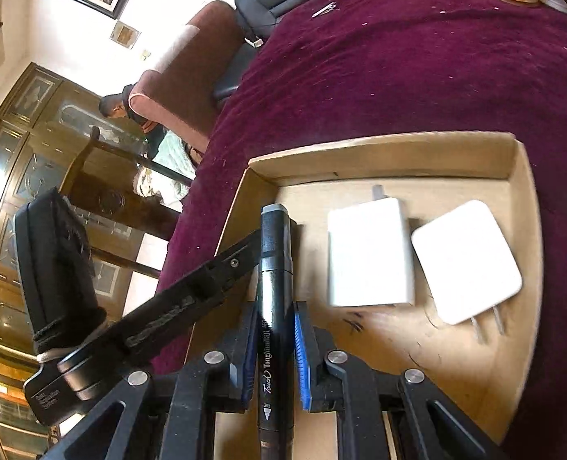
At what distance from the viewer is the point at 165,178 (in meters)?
1.55

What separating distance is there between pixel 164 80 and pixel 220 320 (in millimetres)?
1223

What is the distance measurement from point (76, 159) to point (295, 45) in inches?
29.07

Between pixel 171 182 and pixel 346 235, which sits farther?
pixel 171 182

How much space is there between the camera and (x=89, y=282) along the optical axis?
0.358 ft

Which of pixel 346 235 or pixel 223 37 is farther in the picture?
pixel 223 37

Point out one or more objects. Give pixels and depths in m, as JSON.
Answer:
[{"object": "black marker", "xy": [273, 303], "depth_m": 0.108}]

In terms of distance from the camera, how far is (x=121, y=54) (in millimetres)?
1604

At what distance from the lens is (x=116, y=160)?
2.31 m

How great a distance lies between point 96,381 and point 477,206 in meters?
0.18

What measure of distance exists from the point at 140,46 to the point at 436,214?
100.59 inches

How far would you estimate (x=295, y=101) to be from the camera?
259mm

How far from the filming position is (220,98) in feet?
3.75

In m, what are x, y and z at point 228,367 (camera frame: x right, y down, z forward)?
(-0.018, 0.044, 0.072)

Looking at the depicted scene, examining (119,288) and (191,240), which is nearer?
(191,240)

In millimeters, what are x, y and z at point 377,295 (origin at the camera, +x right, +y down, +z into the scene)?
(44, 30, 109)

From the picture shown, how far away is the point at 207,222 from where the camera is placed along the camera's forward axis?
0.28m

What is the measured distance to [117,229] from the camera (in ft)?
7.83
